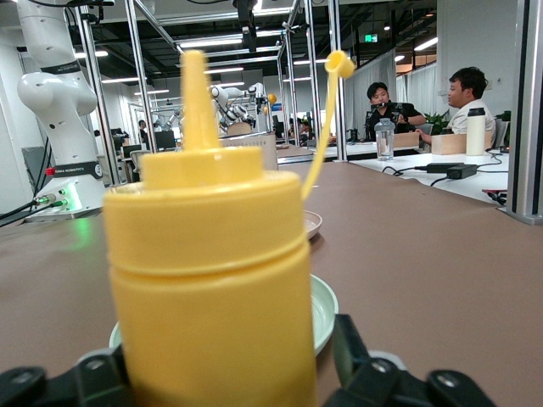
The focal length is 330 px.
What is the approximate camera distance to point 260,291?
0.303ft

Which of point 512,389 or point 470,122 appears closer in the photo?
point 512,389

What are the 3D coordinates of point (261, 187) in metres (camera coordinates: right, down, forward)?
(-0.003, -0.005, 0.090)

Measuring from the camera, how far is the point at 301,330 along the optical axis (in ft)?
0.34

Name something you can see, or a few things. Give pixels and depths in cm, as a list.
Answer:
- yellow squeeze bottle (211, 254): 8.5 cm

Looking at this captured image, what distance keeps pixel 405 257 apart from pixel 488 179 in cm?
65.2

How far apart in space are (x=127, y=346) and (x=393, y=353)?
0.732 ft

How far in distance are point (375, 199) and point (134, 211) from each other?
75.4 centimetres

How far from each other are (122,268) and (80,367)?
43 mm

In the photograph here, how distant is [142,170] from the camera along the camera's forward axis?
0.300 feet

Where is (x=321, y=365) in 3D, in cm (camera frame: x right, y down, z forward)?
(3.7, 12.4, 25.1)

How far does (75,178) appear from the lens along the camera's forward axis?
948mm

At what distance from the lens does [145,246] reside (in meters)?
0.09

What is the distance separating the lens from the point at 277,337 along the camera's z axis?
0.10 m

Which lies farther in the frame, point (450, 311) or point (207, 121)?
point (450, 311)

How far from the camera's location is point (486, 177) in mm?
943

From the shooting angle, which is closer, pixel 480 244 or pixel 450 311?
pixel 450 311

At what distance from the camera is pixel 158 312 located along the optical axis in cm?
8.8
